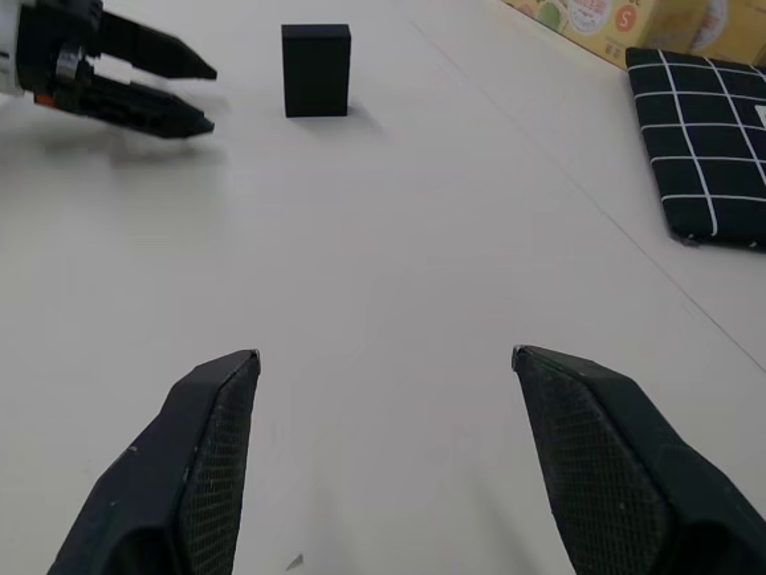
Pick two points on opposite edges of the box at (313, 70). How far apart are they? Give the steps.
Real span ≈ 4.6 cm
Opposite edges: (282, 70), (349, 70)
Apparent span = 349 - 282 = 67 px
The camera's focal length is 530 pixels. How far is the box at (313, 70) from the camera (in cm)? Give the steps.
Distance = focal length × real span / apparent span = 530 × 4.6 / 67 = 36.4 cm
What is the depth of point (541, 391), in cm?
9.2
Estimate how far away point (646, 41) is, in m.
0.470
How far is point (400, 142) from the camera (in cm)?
37.7
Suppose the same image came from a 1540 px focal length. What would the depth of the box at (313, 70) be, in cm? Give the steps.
Distance = focal length × real span / apparent span = 1540 × 4.6 / 67 = 105.7 cm
